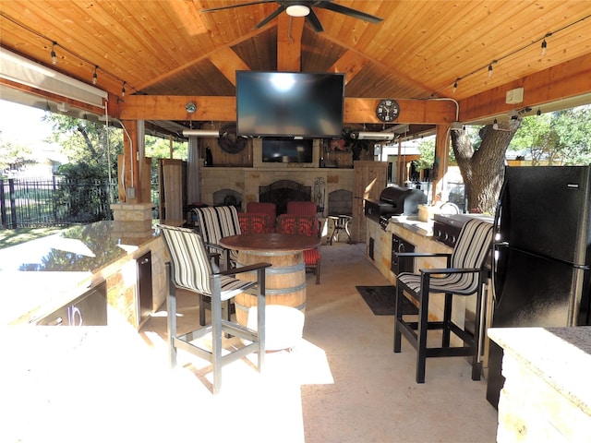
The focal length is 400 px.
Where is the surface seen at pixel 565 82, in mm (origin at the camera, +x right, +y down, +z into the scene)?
(2148, -1105, 3172)

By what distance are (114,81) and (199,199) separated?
542cm

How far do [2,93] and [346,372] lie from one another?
128 inches

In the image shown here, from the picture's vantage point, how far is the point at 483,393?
2.68 metres

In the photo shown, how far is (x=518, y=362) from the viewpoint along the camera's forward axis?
4.00 ft

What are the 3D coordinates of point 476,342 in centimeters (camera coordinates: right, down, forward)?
(128, 86, 281)

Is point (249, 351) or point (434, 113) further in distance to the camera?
point (434, 113)

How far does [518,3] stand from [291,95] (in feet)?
7.31

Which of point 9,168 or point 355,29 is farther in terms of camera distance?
point 9,168

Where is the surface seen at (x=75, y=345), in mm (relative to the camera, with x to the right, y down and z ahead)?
(-662, 373, 1198)

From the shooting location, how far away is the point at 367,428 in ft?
7.54

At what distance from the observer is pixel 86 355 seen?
46.3 inches

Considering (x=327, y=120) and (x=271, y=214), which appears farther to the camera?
(x=271, y=214)

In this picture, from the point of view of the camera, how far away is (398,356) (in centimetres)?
320

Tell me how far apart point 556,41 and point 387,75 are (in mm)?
2668

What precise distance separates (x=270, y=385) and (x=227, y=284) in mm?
744

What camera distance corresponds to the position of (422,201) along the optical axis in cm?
559

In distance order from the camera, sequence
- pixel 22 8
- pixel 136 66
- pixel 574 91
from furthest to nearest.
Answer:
pixel 136 66 > pixel 574 91 > pixel 22 8

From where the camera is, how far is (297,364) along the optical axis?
3037mm

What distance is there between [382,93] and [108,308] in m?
5.19

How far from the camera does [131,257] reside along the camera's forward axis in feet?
10.6

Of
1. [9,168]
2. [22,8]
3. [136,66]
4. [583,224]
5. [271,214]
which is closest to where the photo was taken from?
[583,224]

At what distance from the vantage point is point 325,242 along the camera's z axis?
8.32 meters
